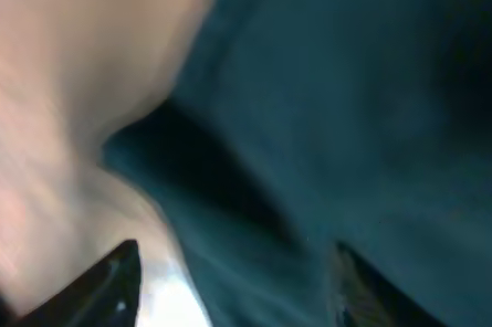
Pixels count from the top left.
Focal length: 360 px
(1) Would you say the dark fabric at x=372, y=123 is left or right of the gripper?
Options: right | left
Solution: right
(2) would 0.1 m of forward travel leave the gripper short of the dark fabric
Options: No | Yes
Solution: No
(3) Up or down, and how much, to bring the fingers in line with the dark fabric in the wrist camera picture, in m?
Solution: up by 0.010 m
